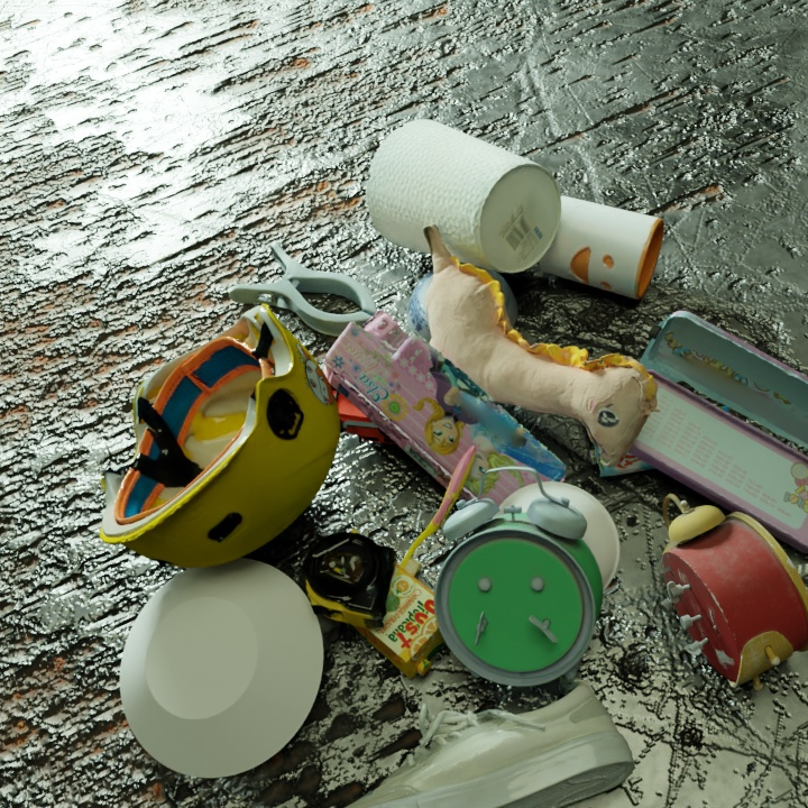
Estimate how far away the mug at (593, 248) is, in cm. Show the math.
Endpoints: (556, 234), (656, 263)
Actual size ≈ 10.5 cm
Size in the image = √((656 − 556)² + (263 − 234)²) = 104 px
Focal length ≈ 1030 px
Distance = focal length × actual size ÷ size in the image = 1030 × 10.5 ÷ 104 = 104.0 cm
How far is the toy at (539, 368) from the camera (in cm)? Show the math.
Endpoints: (427, 285), (642, 429)
Actual size ≈ 22.7 cm
Size in the image = √((642 − 427)² + (429 − 285)²) = 259 px
Distance = focal length × actual size ÷ size in the image = 1030 × 22.7 ÷ 259 = 90.3 cm
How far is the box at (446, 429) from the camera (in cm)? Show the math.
Endpoints: (345, 326), (527, 484)
Actual size ≈ 20.8 cm
Size in the image = √((527 − 345)² + (484 − 326)²) = 241 px
Distance = focal length × actual size ÷ size in the image = 1030 × 20.8 ÷ 241 = 88.9 cm
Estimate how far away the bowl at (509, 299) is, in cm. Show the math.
Endpoints: (407, 316), (515, 296)
Actual size ≈ 11.0 cm
Size in the image = √((515 − 407)² + (316 − 296)²) = 110 px
Distance = focal length × actual size ÷ size in the image = 1030 × 11.0 ÷ 110 = 103.0 cm
